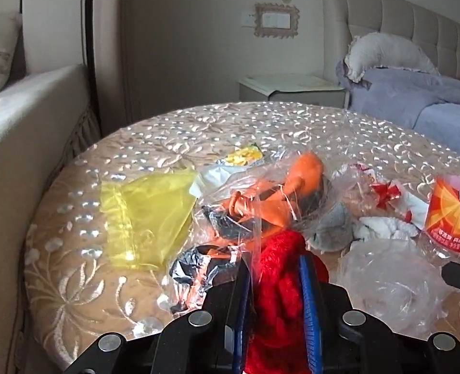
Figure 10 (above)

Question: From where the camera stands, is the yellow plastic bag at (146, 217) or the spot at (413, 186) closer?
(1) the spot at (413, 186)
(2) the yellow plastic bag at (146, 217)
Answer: 2

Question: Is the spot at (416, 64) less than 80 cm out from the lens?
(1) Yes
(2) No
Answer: 2

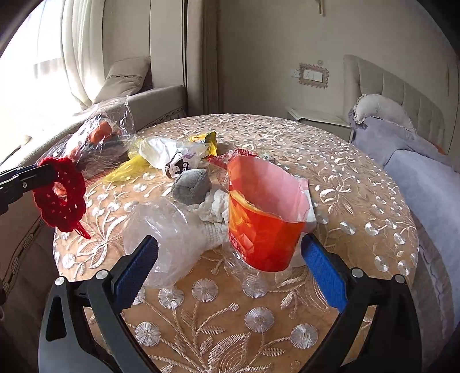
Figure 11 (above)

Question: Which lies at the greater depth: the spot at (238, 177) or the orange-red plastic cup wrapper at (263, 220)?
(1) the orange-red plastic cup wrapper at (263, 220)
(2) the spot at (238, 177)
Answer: 2

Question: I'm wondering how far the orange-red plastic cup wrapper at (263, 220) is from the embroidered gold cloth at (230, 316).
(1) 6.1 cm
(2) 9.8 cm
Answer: 2

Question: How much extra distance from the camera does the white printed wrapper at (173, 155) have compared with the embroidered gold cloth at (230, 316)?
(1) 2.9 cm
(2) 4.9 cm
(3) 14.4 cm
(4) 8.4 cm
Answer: 3

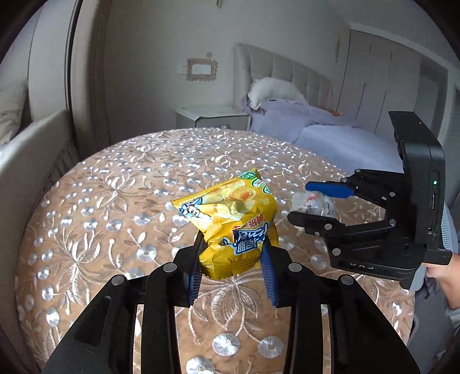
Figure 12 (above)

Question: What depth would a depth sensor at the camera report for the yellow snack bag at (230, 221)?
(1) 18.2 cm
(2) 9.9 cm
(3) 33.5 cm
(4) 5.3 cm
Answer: 2

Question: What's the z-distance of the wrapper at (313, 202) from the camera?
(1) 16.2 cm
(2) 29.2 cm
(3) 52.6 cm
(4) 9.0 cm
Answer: 1

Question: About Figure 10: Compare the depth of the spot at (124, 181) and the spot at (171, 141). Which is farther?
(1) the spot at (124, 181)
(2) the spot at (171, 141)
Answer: 2

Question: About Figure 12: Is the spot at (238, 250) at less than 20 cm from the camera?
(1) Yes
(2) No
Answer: 1

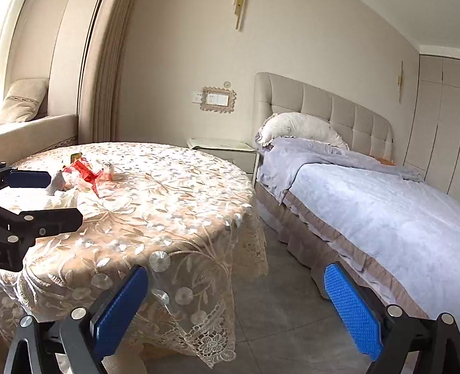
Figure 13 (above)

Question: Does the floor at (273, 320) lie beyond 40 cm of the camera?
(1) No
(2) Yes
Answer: 2

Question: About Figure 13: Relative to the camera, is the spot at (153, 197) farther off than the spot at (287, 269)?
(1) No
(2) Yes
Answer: 1

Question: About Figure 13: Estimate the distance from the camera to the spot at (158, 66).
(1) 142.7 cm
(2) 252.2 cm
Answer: 1

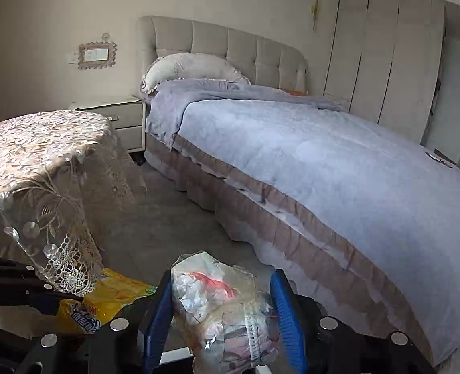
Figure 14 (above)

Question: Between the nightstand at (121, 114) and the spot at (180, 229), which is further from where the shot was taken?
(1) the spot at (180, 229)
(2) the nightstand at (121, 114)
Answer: 2

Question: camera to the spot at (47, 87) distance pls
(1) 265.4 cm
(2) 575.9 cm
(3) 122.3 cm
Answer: 3

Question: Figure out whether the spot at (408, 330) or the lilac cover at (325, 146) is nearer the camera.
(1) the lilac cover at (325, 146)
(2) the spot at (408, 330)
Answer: 2

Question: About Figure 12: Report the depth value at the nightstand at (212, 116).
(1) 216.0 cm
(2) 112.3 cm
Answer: 2

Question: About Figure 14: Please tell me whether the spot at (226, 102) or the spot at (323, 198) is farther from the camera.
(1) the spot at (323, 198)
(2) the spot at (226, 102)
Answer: 2

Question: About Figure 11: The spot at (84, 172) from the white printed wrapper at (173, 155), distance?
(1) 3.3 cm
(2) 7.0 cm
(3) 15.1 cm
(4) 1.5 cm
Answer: 3

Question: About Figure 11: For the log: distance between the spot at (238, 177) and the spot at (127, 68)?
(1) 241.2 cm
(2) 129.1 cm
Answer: 2

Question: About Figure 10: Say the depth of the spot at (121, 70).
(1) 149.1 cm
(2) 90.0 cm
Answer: 2

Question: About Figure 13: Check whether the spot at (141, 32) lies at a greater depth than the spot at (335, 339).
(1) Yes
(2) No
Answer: 1

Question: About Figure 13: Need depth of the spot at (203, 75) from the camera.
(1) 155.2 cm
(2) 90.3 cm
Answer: 1

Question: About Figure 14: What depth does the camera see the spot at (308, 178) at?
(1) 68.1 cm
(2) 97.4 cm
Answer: 1

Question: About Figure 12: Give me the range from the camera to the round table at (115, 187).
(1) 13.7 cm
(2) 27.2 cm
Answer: 2

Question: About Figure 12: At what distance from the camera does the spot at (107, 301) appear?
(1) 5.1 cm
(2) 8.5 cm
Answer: 1

